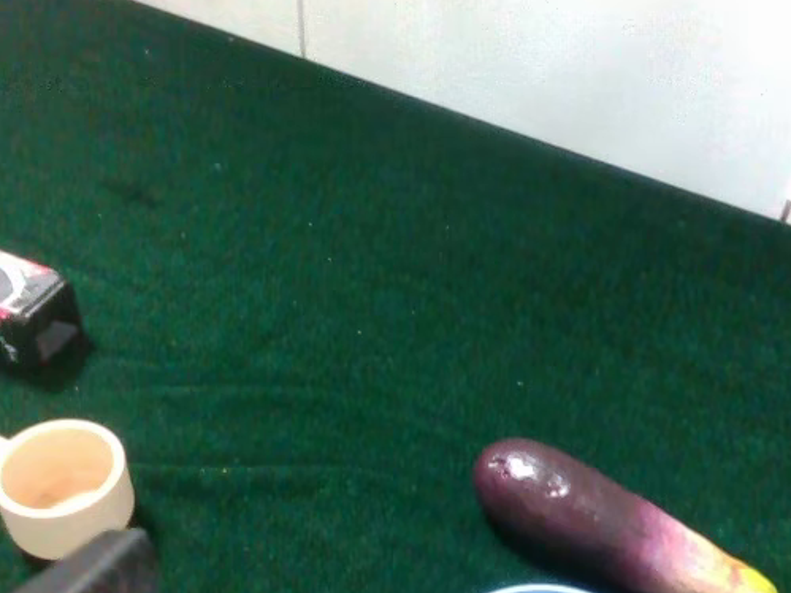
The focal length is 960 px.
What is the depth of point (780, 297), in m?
0.63
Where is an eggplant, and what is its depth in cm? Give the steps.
Pixel: (622, 533)
Opposite edges: (624, 590), (663, 512)
Size in the image = √((663 - 624)² + (590 - 512)²) = 87 px
Real size ≈ 4.1 cm
Distance from the camera = focal length × real size / size in the image = 960 × 4.1 / 87 = 45.2 cm
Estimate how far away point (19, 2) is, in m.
0.80
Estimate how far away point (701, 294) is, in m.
0.63
